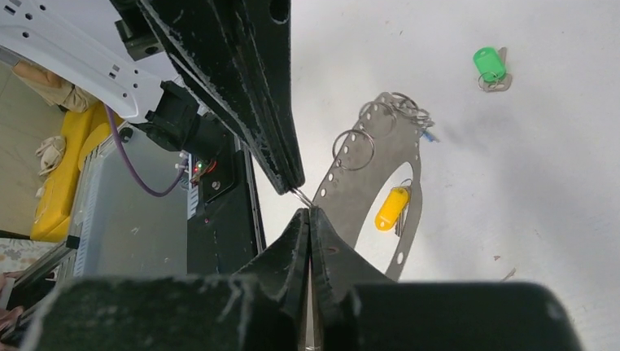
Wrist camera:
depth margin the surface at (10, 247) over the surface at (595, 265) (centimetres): 187.7
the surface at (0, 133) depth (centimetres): 248.9
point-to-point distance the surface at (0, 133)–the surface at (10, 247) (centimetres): 91.0
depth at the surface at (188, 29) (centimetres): 11.3
